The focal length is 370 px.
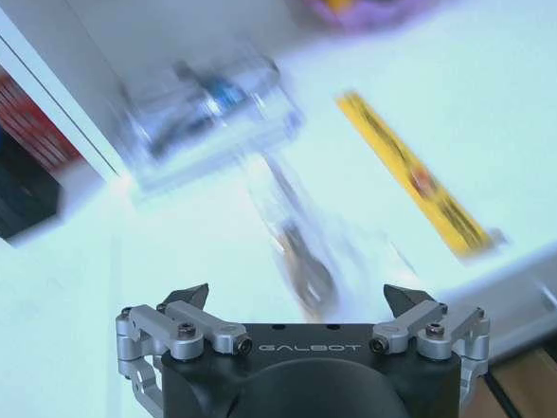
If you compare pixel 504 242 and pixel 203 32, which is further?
pixel 203 32

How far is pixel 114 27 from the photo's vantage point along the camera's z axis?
0.563 metres

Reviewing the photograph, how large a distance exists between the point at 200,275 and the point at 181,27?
44.3cm

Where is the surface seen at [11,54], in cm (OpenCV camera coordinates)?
(-26.3, -15.3, 36.2)

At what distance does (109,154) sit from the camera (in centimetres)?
45.6

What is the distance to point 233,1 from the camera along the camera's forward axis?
0.590 metres

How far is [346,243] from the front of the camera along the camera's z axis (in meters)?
0.314

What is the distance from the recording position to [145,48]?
595 millimetres

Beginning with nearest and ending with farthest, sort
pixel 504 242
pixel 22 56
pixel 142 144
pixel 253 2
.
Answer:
pixel 504 242 < pixel 22 56 < pixel 142 144 < pixel 253 2

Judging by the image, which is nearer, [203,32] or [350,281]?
[350,281]

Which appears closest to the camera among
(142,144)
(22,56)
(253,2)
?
(22,56)

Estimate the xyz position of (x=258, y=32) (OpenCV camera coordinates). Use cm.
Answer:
(-3.5, -30.2, 62.9)

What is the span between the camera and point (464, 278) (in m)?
0.269

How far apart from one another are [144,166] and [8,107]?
21.4cm

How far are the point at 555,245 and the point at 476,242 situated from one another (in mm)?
53

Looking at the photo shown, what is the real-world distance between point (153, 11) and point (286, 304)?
1.670 ft

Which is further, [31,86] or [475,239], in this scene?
[31,86]

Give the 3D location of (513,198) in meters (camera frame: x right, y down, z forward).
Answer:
(0.191, -0.008, 0.298)

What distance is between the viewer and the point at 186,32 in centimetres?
59.8

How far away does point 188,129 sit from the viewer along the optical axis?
45.8cm

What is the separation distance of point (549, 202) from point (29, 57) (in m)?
0.492

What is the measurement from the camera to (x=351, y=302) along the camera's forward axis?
279 millimetres

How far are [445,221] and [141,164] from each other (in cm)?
33.7
